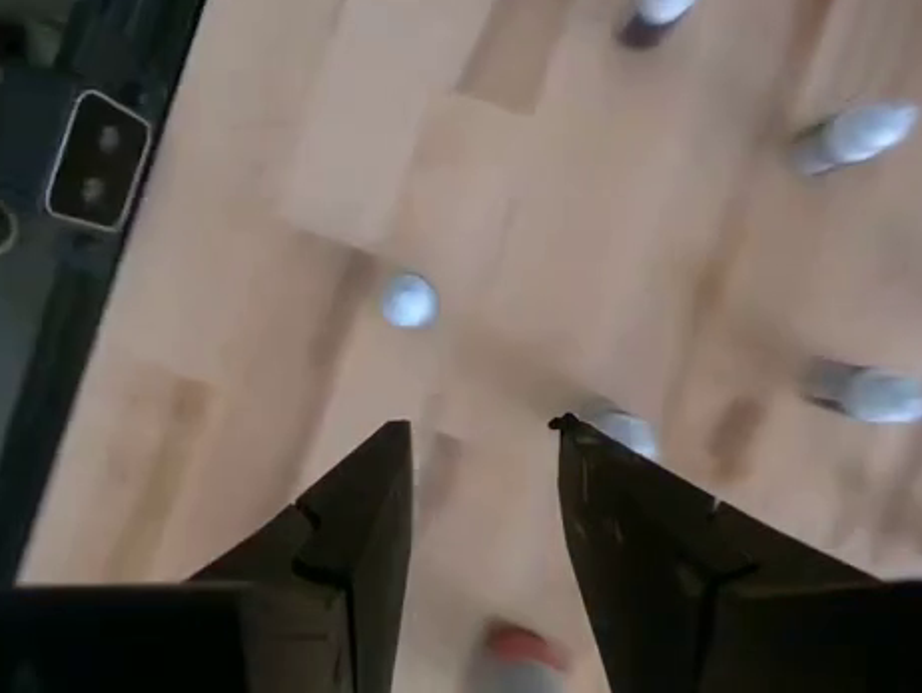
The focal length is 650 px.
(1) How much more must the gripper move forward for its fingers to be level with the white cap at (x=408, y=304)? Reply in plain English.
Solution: The approach-axis offset between the TCP and the white cap at (x=408, y=304) is 11.3 centimetres.
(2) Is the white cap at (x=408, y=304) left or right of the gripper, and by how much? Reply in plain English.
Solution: The left/right gap between the gripper fingers and the white cap at (x=408, y=304) measures 1.8 centimetres left.
